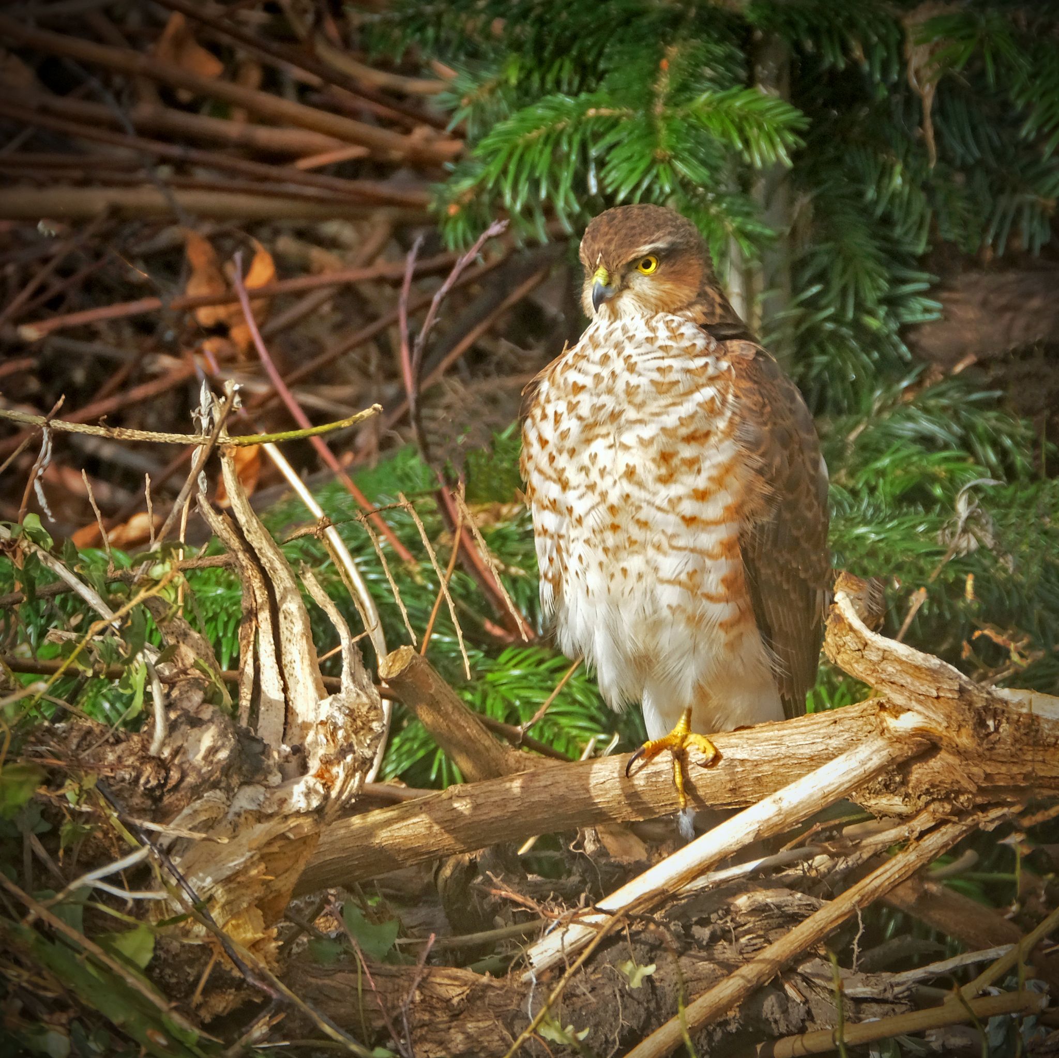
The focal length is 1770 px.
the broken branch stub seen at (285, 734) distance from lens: 0.858 m
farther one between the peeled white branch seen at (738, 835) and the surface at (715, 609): the surface at (715, 609)
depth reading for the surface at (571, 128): 1.131 m
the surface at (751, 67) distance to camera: 1.170 m
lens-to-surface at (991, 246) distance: 1.255 m
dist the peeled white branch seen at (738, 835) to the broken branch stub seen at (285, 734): 0.224 m
